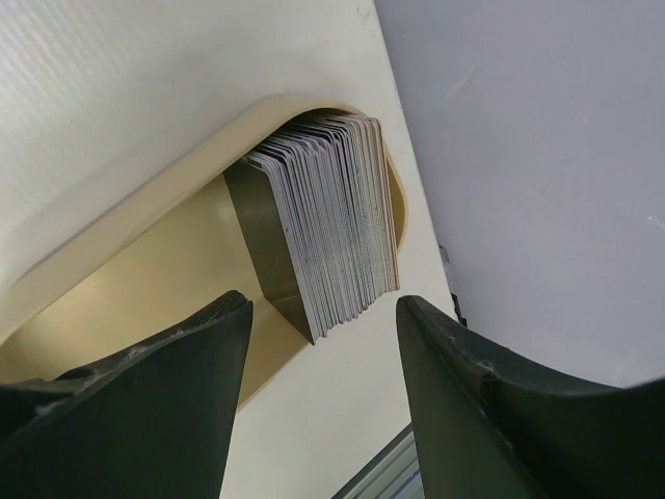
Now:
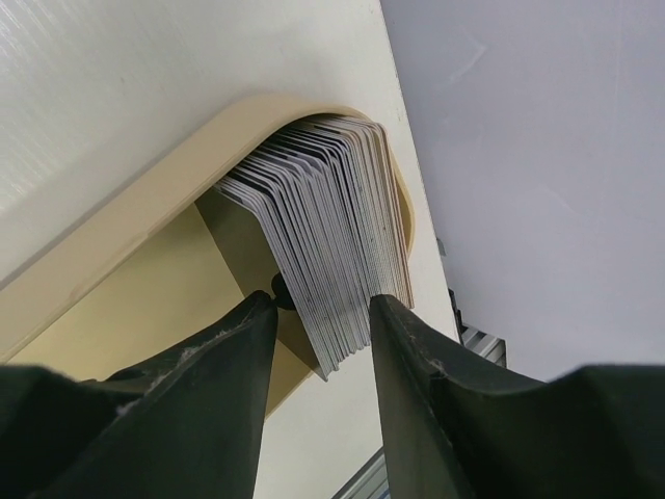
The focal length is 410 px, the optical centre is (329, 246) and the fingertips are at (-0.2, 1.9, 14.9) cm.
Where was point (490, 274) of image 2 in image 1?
[490, 278]
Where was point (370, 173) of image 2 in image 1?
[366, 157]
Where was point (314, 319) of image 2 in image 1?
[309, 280]
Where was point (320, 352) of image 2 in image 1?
[311, 316]
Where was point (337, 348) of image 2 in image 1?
[327, 315]
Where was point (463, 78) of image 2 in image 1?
[457, 94]
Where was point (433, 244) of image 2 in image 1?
[434, 248]
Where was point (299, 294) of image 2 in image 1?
[298, 253]
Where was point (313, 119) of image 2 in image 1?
[324, 113]
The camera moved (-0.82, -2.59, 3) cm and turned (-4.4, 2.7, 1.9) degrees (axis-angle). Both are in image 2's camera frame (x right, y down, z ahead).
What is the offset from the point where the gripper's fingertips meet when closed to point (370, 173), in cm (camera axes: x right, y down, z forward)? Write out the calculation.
In image 1: (366, 157)
Lens distortion: small
Corrected for the turn = (366, 157) rotated by (4.4, -2.7, -1.9) degrees = (344, 123)
Disparity in y = 123 - 173 = -50 px
Pixels from centre = 123 - 246 = -123 px
Depth = (focal length · move down - pixels from centre · move ahead) / disparity = (410 · (-2.59) - (-123) · 3) / (-50) = (-1061.9 - (-369)) / (-50) = -692.9 / (-50) = 13.9 cm
Right of the camera = (x - centre x) · depth / focal length = (370 - 329) · 13.9 / 410 = 1.4 cm
Down from the camera = (y - centre y) · depth / focal length = (173 - 246) · 13.9 / 410 = -2.5 cm
Offset = (right, down, depth) - fingertips = (1.4, -2.5, 13.9) - (-0.2, 1.9, 14.9) = (1.6, -4.4, -1.0) cm
If I closed now, would that point be between the fingertips? no
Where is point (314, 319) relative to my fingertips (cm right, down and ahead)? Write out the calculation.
In image 1: (309, 280)
Lens distortion: small
Corrected for the turn = (309, 280) rotated by (4.4, -2.7, -1.9) degrees = (290, 249)
Disparity in y = 249 - 319 = -70 px
Pixels from centre = 249 - 246 = 3 px
Depth = (focal length · move down - pixels from centre · move ahead) / disparity = (410 · (-2.59) - 3 · 3) / (-70) = (-1061.9 - 9) / (-70) = -1070.9 / (-70) = 15.3 cm
Right of the camera = (x - centre x) · depth / focal length = (314 - 329) · 15.3 / 410 = -0.6 cm
Down from the camera = (y - centre y) · depth / focal length = (319 - 246) · 15.3 / 410 = 2.7 cm
Offset = (right, down, depth) - fingertips = (-0.6, 2.7, 15.3) - (-0.2, 1.9, 14.9) = (-0.4, 0.8, 0.4) cm
If I closed now, would that point be between the fingertips? yes
